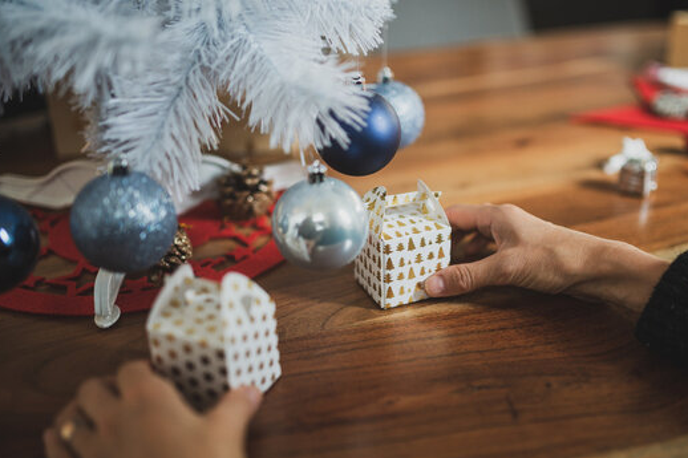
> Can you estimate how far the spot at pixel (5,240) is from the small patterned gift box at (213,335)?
It comes to 132mm.
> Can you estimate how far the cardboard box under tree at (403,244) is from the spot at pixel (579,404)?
It comes to 142mm.
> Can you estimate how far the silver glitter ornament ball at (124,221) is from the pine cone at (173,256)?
It comes to 123mm.
